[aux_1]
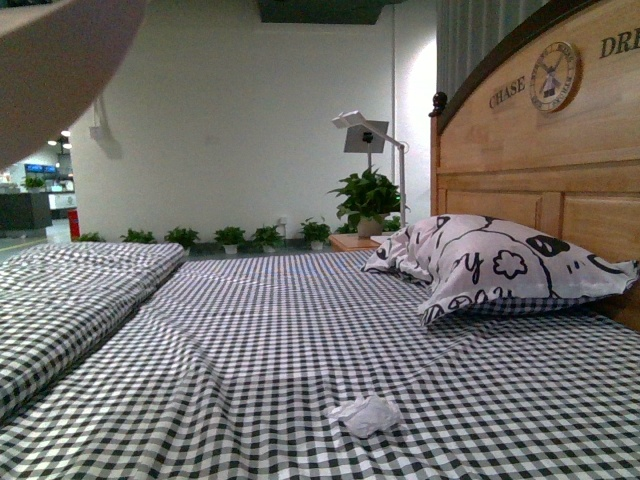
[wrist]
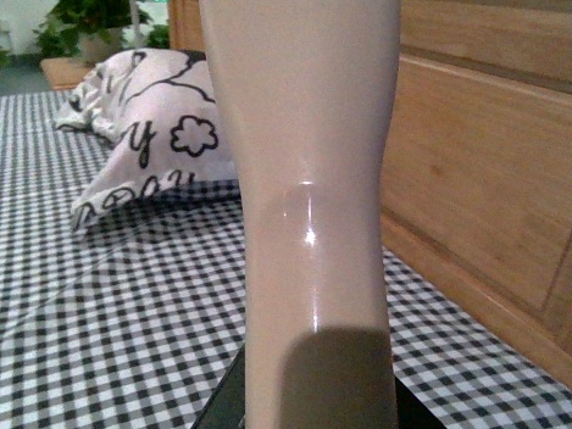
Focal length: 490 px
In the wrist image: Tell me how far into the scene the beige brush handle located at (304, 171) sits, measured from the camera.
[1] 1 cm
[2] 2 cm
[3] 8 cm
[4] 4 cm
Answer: [3] 8 cm
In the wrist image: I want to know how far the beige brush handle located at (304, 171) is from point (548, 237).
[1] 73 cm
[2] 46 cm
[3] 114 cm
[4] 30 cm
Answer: [2] 46 cm
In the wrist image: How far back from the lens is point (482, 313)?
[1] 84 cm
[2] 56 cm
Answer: [2] 56 cm
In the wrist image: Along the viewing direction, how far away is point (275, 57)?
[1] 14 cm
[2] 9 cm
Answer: [2] 9 cm
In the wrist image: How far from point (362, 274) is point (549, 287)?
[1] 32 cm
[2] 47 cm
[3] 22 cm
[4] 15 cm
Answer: [2] 47 cm
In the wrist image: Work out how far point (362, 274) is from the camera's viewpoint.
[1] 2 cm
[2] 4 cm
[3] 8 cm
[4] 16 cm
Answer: [3] 8 cm
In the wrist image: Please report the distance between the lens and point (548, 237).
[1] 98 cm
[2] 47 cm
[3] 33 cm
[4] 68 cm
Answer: [2] 47 cm
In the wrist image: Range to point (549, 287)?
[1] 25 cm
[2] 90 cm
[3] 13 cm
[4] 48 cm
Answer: [4] 48 cm
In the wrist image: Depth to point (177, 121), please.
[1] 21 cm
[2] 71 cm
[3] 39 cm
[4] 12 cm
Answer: [2] 71 cm
